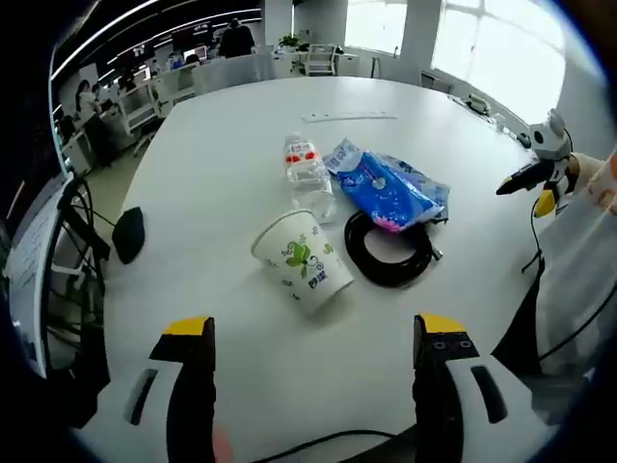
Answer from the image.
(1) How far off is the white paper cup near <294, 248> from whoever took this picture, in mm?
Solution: Approx. 166mm.
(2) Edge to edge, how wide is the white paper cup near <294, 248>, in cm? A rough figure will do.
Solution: Approx. 6cm.
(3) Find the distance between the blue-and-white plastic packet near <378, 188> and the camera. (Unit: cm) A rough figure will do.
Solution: Approx. 26cm.
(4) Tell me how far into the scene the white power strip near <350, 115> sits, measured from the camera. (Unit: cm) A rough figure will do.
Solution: Approx. 49cm.
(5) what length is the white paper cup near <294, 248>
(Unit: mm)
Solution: Approx. 80mm.
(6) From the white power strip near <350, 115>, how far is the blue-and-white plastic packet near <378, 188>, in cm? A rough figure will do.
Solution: Approx. 35cm.
